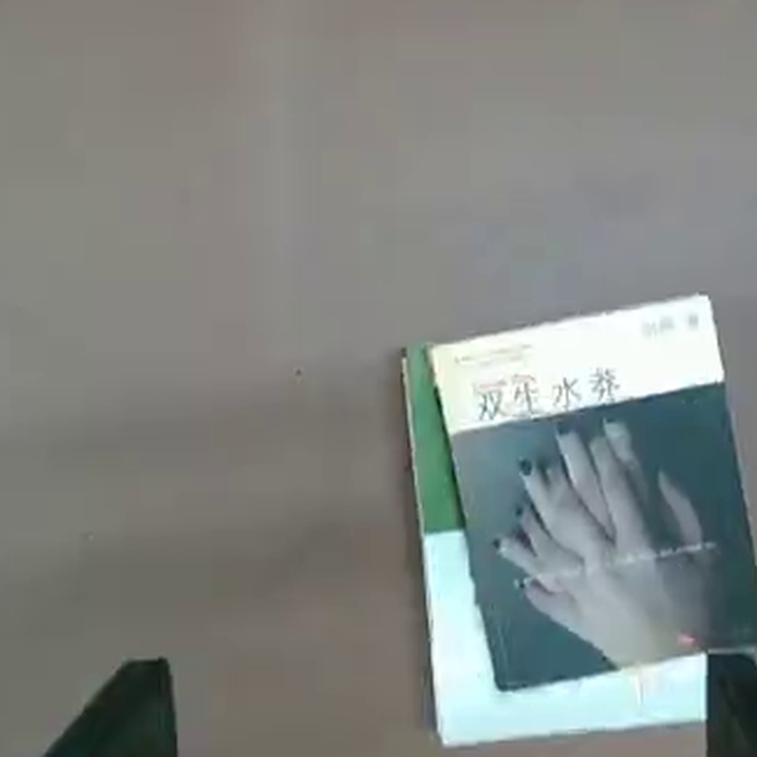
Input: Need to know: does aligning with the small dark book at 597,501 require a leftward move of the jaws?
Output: No
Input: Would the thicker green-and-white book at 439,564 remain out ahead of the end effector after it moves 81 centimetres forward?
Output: No
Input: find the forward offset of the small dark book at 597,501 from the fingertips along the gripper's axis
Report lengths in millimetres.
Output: About 368 millimetres
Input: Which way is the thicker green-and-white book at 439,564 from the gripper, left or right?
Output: Left
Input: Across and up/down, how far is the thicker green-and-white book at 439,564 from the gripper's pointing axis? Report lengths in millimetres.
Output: Left 27 millimetres, then down 121 millimetres
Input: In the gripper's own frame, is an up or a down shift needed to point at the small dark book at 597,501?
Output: Down
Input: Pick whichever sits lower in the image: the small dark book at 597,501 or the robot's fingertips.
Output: The robot's fingertips
